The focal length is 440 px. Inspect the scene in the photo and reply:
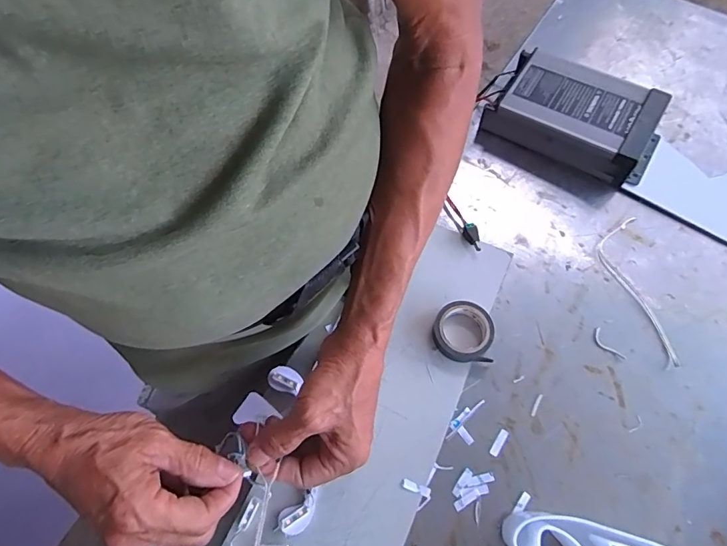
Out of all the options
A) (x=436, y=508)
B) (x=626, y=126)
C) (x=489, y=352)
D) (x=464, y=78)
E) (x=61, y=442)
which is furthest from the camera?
(x=626, y=126)

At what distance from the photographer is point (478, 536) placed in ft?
1.276

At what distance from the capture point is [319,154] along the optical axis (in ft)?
0.842

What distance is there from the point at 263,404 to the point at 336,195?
0.785 feet

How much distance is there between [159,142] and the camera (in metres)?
0.224

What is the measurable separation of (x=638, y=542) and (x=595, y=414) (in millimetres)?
103

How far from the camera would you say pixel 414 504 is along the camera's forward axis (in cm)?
39.7

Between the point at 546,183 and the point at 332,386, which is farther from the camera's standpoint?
the point at 546,183

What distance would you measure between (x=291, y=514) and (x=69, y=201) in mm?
308

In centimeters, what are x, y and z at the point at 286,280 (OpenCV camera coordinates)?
(-5.0, 0.5, 28.8)

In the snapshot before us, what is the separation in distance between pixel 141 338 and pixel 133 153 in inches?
5.08

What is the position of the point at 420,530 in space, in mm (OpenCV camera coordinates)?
(49, 221, 391)

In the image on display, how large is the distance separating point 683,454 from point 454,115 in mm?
369

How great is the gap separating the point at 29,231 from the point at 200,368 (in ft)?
0.819

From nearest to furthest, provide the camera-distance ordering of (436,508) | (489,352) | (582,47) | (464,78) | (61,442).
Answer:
(61,442), (464,78), (436,508), (489,352), (582,47)

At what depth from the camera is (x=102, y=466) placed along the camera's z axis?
0.281 metres

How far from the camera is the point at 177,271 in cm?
24.9

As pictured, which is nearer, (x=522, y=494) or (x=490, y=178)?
(x=522, y=494)

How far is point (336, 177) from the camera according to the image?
0.902ft

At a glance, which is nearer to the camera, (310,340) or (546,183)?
(310,340)

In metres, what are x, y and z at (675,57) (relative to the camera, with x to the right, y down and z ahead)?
(0.423, -0.293, 0.595)

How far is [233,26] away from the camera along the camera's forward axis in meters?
0.186

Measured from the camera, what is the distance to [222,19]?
0.179 metres
